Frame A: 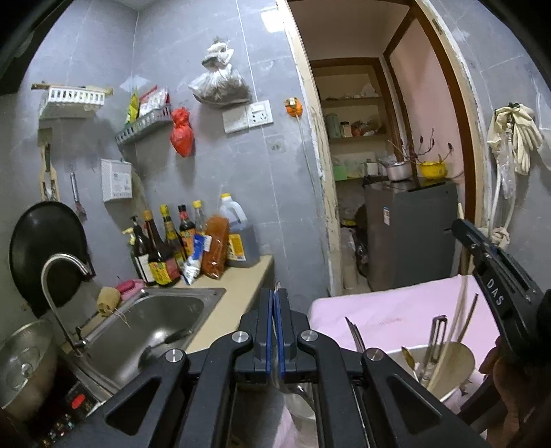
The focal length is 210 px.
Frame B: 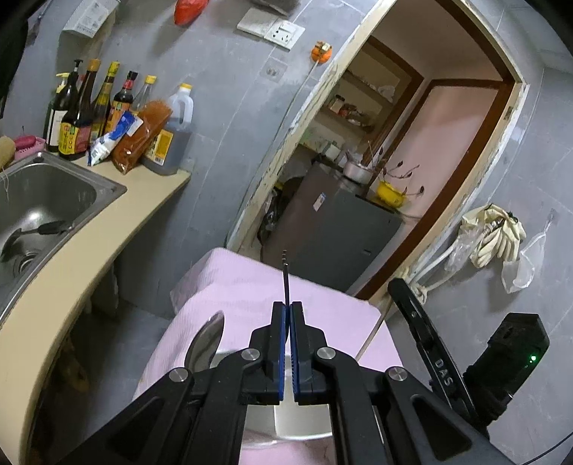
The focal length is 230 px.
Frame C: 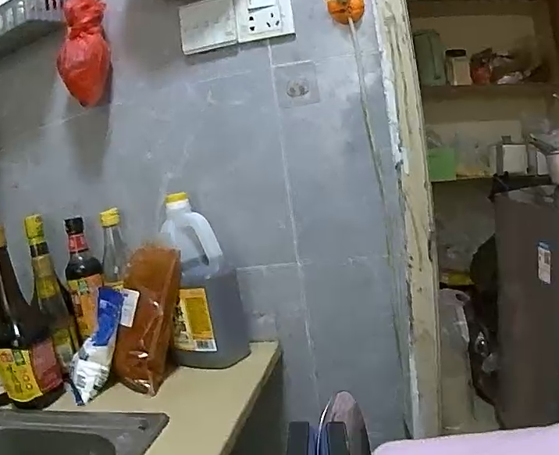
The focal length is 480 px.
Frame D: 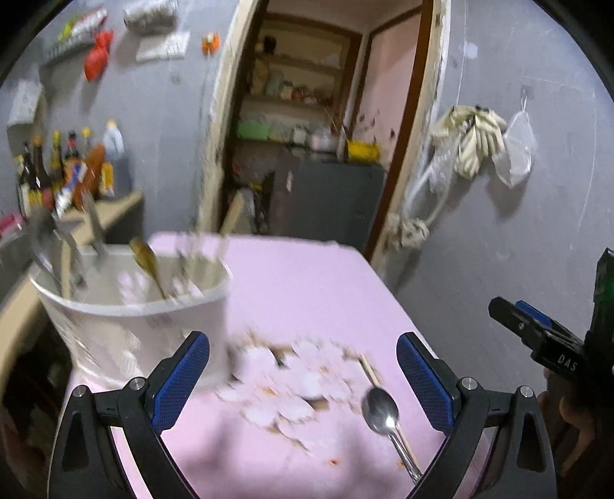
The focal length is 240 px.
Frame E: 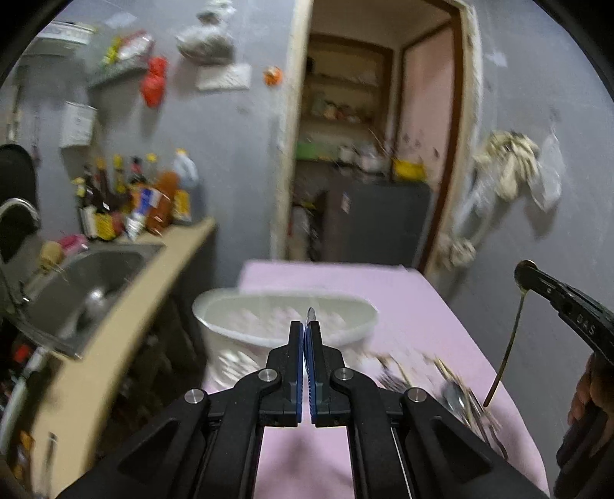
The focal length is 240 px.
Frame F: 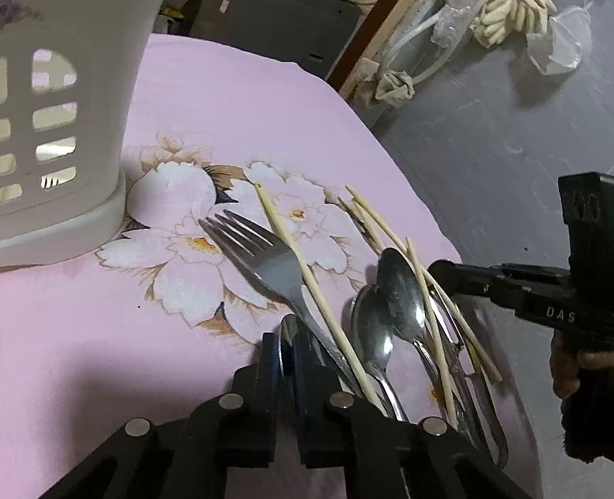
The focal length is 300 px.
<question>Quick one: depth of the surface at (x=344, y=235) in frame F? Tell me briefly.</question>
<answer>It's roughly 8.1 inches from the lens.</answer>
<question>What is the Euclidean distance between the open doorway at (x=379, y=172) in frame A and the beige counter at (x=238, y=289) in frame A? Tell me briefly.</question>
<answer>Looks like 66.7 inches.</answer>
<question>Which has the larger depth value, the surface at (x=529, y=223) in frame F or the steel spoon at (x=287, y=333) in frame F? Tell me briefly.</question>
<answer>It's the surface at (x=529, y=223) in frame F.</answer>
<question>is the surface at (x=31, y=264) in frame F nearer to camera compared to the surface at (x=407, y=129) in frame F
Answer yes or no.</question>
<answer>Yes.</answer>
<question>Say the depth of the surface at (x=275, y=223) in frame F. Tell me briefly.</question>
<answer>7.0 inches, roughly.</answer>
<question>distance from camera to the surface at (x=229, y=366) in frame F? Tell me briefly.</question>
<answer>Maybe 4.5 inches.</answer>
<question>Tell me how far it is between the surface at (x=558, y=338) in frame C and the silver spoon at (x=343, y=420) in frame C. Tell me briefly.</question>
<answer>About 44.3 inches.</answer>
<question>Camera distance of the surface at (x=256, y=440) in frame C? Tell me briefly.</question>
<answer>30.6 inches.</answer>
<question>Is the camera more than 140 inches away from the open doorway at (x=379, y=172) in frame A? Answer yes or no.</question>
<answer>No.</answer>
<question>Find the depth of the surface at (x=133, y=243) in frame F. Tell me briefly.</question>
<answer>That's 5.1 inches.</answer>
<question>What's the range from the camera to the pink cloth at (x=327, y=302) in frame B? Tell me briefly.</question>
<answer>Close to 18.9 inches.</answer>
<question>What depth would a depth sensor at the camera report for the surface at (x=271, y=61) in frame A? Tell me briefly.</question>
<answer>21.7 inches, roughly.</answer>
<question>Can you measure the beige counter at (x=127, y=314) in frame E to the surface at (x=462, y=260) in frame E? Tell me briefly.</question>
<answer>I'd say 41.2 inches.</answer>
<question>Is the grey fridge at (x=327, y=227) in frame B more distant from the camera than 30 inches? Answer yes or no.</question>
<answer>Yes.</answer>
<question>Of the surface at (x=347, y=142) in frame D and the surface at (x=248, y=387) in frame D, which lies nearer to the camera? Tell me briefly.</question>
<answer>The surface at (x=248, y=387) in frame D is in front.</answer>
